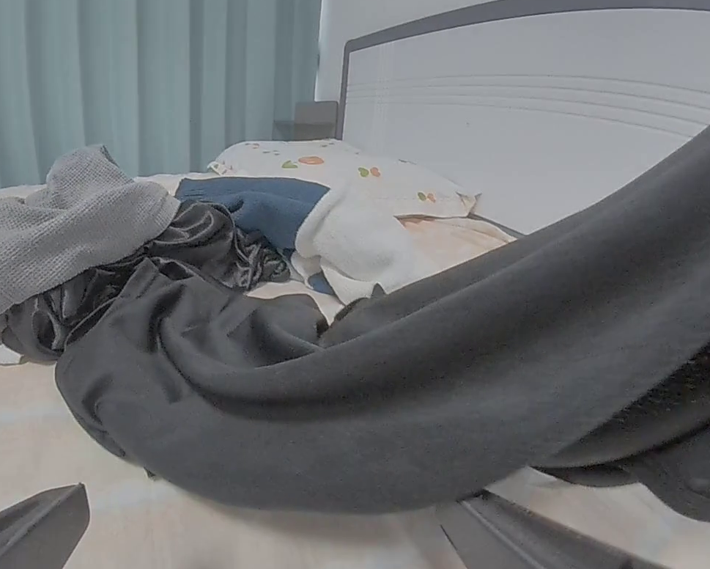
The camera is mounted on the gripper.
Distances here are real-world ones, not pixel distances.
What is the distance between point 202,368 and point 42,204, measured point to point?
Around 20.8cm.
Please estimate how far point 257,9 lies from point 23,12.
About 87.8cm apart.
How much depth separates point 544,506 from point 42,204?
4.5cm.
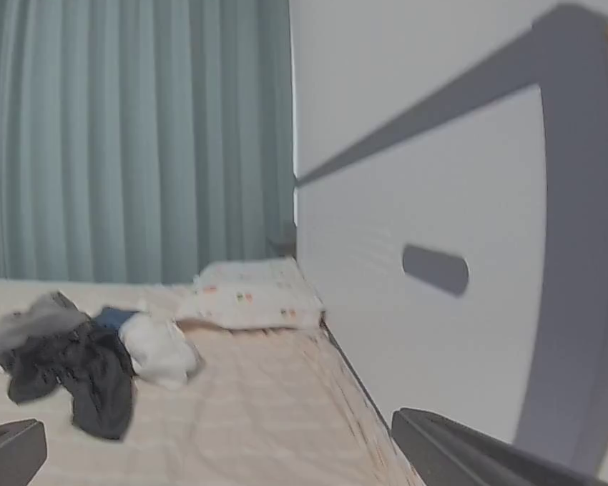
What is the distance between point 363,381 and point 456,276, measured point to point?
Around 35.1cm.
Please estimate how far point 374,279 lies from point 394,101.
About 27.0cm apart.
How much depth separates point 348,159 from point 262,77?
110.4cm.
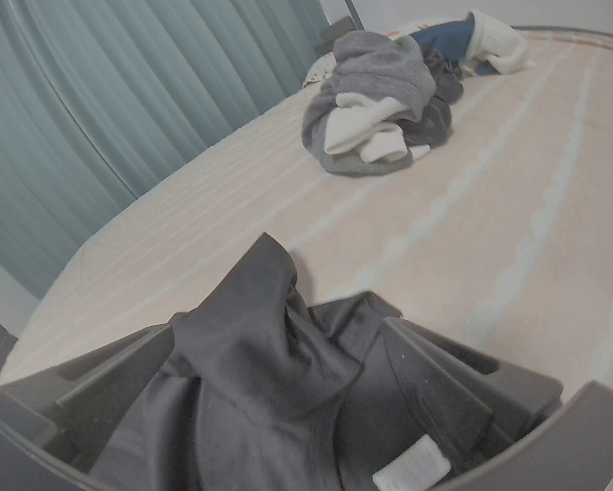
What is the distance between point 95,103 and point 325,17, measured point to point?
Around 155.9cm.
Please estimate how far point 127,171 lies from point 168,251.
About 126.8cm apart.
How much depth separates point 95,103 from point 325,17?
23.5cm.
